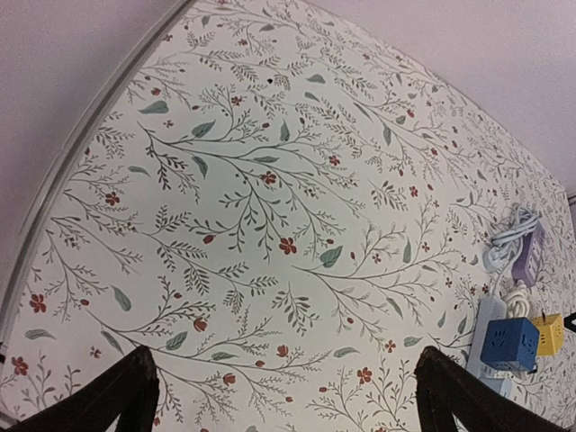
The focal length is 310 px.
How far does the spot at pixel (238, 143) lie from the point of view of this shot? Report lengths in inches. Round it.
13in
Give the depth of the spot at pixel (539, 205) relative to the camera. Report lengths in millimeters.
566mm
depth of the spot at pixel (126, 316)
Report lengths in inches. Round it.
9in
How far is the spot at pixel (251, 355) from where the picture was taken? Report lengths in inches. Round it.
10in
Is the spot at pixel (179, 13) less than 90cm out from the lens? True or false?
true
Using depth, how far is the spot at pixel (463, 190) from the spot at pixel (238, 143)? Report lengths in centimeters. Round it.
37cm
